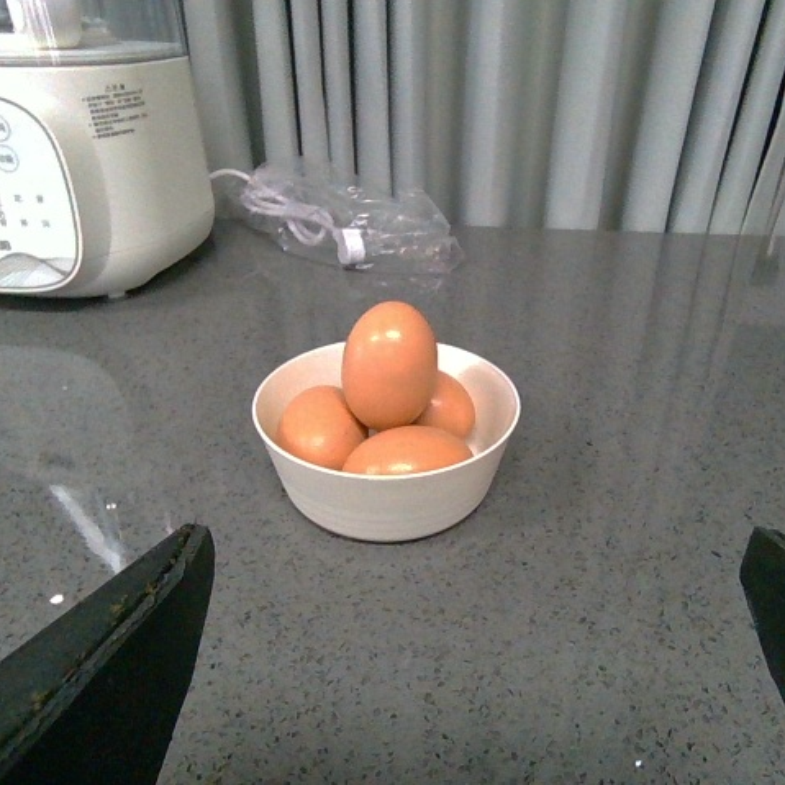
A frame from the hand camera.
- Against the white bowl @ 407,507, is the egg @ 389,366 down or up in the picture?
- Up.
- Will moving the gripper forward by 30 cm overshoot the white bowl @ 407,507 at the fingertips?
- Yes.
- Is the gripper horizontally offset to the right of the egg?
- Yes.
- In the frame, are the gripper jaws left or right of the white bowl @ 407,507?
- Right.
